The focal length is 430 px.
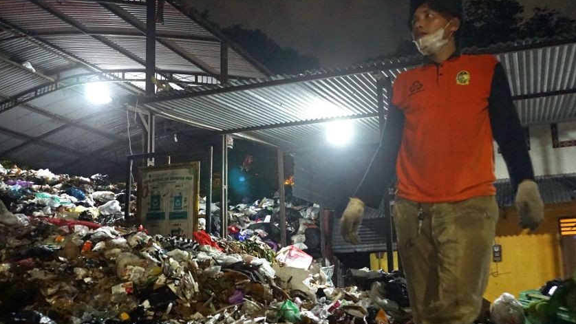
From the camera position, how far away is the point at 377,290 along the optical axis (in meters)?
5.30

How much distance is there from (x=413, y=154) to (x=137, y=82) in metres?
12.5

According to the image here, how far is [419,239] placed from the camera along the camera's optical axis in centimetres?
216

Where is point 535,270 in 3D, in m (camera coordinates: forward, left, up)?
(9.55, -5.48, -2.39)

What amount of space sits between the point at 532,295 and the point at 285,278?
9.72 feet

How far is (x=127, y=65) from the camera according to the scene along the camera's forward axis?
12.2m

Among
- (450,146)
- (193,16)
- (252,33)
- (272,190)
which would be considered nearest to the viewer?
(450,146)

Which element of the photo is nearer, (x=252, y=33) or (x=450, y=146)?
(x=450, y=146)

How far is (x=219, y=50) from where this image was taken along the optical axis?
413 inches

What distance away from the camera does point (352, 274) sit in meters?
6.37

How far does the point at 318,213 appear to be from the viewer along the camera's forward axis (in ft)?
41.7

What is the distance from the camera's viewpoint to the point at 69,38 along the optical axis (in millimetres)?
10631

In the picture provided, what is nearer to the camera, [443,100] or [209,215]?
[443,100]

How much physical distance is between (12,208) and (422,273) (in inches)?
400

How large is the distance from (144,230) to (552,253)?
8.55m

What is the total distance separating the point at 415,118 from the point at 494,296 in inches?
360

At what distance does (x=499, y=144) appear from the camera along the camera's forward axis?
2.08 m

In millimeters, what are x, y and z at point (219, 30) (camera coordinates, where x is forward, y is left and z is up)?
(9627, 1526, 2918)

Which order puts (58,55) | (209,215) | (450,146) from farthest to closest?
(58,55), (209,215), (450,146)

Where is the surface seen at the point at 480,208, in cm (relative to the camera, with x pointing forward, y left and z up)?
(199, -89, -22)

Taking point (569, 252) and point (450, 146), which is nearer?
point (450, 146)

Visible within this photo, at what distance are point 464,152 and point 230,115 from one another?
6.33 metres

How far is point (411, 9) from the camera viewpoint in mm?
2333
